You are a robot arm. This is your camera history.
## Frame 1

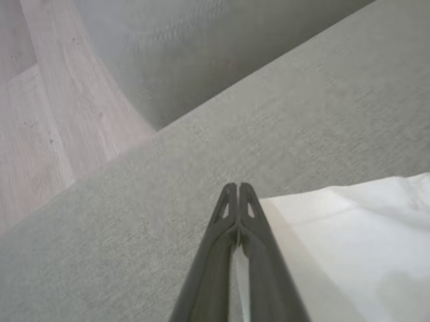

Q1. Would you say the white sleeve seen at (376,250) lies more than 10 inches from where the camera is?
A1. no

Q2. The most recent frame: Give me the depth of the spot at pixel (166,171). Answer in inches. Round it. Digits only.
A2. 6

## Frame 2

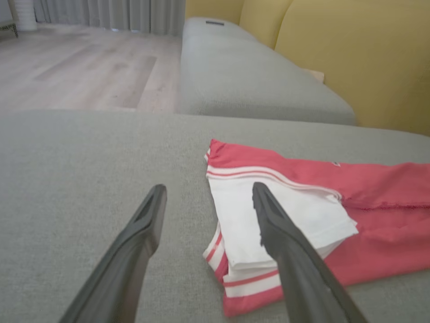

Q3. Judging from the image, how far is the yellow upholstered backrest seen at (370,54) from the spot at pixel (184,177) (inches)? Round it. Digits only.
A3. 33

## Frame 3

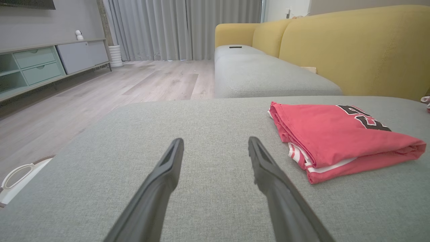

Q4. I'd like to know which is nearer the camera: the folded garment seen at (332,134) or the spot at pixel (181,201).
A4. spot at pixel (181,201)

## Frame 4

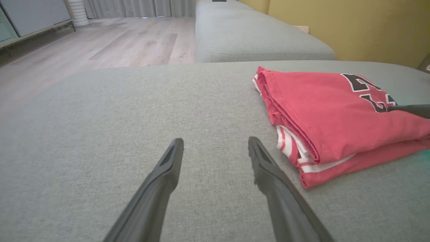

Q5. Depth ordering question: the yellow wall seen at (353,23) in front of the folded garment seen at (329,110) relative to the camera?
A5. no

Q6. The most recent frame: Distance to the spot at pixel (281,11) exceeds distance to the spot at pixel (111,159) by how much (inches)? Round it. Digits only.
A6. 39

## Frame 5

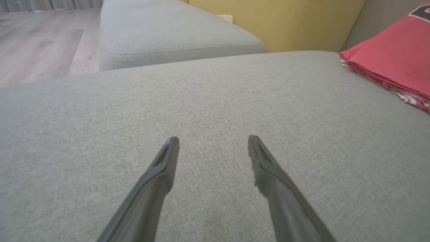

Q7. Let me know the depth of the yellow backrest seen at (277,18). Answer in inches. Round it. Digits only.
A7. 25

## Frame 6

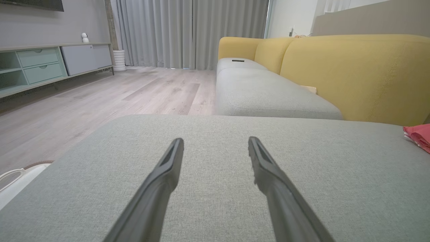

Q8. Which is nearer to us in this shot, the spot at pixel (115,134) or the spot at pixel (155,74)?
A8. spot at pixel (115,134)

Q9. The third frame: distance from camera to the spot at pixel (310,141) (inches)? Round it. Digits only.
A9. 10

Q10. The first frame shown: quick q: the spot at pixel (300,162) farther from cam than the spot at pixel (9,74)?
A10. no

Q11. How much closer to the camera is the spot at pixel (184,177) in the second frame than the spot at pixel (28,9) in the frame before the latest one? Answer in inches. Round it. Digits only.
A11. 83

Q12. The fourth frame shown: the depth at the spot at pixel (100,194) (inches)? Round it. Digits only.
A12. 6

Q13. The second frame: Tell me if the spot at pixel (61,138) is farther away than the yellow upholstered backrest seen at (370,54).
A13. no

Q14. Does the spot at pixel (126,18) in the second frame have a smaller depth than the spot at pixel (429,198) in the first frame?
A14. no

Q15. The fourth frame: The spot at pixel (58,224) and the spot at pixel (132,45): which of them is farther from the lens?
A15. spot at pixel (132,45)

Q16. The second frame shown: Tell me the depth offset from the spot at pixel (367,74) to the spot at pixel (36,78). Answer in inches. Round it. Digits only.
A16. 25

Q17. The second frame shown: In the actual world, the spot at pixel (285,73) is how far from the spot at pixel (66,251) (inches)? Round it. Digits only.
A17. 35

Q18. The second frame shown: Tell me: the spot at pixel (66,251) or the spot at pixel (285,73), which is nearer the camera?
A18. spot at pixel (66,251)

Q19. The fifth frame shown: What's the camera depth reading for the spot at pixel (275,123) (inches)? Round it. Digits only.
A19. 8

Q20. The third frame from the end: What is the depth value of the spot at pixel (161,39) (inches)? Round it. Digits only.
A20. 76

